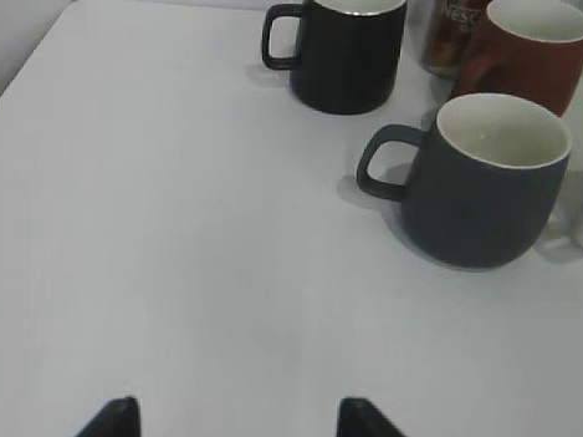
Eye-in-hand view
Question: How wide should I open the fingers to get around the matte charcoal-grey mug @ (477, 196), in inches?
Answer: 4.6in.

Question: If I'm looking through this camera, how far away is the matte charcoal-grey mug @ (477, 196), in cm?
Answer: 35.5cm.

